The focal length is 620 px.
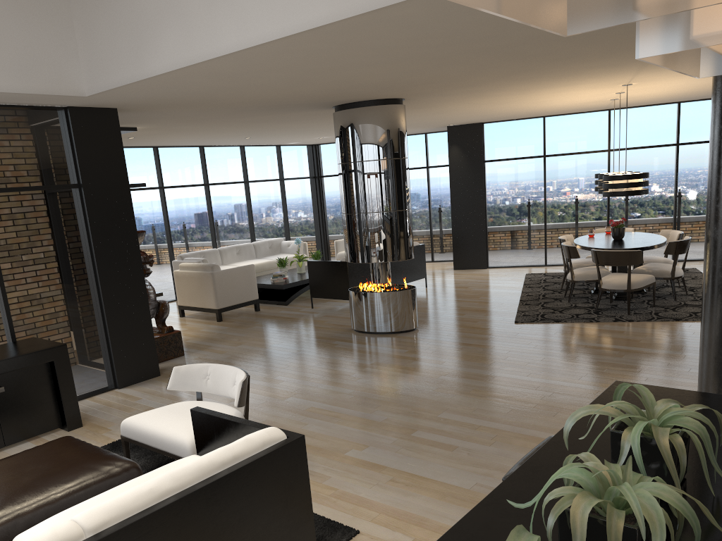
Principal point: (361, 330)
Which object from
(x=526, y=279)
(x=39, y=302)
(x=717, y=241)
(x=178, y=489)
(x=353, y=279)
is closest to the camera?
(x=178, y=489)

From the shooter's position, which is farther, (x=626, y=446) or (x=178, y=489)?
(x=178, y=489)

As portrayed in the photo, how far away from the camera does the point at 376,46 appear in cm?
425

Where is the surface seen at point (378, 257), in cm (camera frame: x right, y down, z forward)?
(21, -87, 743)

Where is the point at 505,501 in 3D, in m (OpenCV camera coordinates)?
(0.35, 0.42, 1.52)

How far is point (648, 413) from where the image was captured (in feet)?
4.94

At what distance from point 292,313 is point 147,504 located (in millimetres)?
7143

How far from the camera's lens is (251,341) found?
25.8ft

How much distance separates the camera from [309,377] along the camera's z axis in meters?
6.21

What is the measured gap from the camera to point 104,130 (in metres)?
5.98

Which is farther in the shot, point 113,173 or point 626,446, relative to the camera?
point 113,173

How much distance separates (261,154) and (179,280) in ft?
14.1

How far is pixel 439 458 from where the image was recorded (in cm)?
419

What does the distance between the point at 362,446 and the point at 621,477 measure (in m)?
3.34

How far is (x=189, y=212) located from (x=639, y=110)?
26.9 feet

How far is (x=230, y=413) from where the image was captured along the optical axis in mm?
4120

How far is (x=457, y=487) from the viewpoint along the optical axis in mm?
3782

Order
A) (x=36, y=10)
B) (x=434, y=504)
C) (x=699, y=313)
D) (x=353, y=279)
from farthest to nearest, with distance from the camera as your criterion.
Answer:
1. (x=353, y=279)
2. (x=699, y=313)
3. (x=36, y=10)
4. (x=434, y=504)

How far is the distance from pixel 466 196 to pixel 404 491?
29.7ft

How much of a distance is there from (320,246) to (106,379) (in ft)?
27.9

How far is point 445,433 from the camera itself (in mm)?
4586

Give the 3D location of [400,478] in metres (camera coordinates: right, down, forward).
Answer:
(0.25, 0.94, 3.95)

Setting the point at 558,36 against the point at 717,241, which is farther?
the point at 558,36
